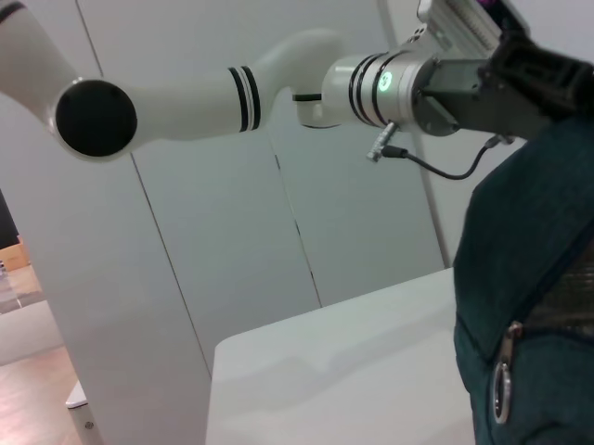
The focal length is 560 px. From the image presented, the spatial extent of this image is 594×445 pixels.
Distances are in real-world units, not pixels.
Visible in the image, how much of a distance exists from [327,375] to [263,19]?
1.112 m

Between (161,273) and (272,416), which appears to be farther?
(161,273)

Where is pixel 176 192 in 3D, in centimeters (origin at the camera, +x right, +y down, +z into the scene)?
(-35.4, -9.0, 157.2)

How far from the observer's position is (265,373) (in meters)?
0.670

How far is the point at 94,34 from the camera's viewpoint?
1446mm

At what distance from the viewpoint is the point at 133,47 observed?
1462 millimetres

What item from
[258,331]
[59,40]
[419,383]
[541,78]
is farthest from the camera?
[59,40]

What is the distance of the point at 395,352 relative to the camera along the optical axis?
0.643 metres

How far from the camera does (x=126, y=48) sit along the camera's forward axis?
1461mm

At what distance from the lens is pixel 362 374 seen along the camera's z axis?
611mm

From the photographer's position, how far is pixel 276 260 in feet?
5.371

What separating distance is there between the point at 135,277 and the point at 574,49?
1.253 metres

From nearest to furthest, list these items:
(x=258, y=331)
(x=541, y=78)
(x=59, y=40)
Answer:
1. (x=541, y=78)
2. (x=258, y=331)
3. (x=59, y=40)

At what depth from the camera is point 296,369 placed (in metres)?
0.659

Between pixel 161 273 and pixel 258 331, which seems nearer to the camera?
pixel 258 331

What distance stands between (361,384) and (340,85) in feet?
1.005

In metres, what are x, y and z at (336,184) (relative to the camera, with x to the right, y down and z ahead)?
(0.094, -0.112, 1.595)

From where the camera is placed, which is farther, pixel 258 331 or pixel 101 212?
pixel 101 212

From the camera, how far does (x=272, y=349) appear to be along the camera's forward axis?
730mm

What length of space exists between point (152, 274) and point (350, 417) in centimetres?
117.3

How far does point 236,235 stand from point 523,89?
4.408 ft

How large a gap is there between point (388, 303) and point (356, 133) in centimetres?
84.8

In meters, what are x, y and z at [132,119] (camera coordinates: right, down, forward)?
(-0.146, -0.090, 0.482)
